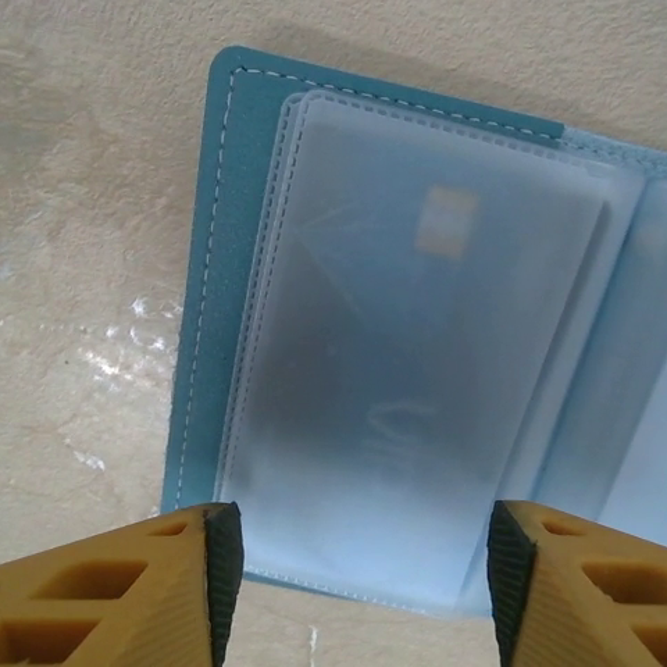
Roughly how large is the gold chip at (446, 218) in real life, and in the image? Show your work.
Actual size ~ 1.1 cm
Edges: (437, 255), (454, 189)
Apparent size = sqrt((454 - 437)**2 + (255 - 189)**2) = 68 px
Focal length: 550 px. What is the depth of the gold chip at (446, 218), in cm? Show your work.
Depth = focal length * actual size / apparent size = 550 * 1.1 / 68 = 8.9 cm
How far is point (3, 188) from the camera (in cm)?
10.5
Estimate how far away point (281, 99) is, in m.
0.092
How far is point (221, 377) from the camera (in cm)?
10.5
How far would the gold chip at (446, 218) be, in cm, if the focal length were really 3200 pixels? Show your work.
Depth = focal length * actual size / apparent size = 3200 * 1.1 / 68 = 51.8 cm
